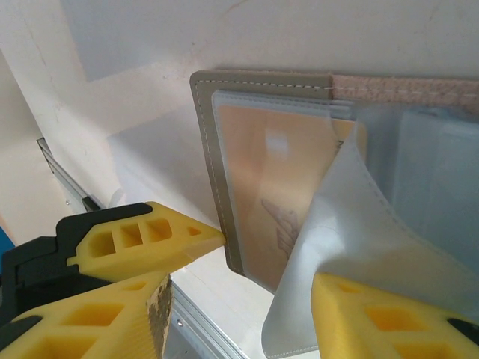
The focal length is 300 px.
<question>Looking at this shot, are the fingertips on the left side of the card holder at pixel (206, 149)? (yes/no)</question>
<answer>no</answer>
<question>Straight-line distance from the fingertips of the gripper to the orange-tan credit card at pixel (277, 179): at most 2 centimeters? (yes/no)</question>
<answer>no</answer>
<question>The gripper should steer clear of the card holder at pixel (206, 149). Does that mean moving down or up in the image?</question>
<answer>down</answer>
